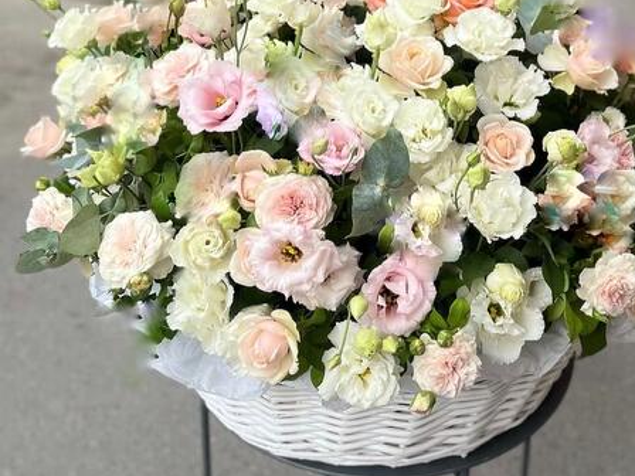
Calculate the distance from the flower arrangement at 364,167 to the white lisianthus at 508,310. Use m. -> Somewhere around 0.18 meters.
How wide must the gripper open to fit around the white lisianthus at 508,310, in m? -> Around 0.08 meters, I'd say.
Compute the depth of the white wicker basket at 386,424 in camera coordinates. Use m. -> Roughly 1.49 meters.
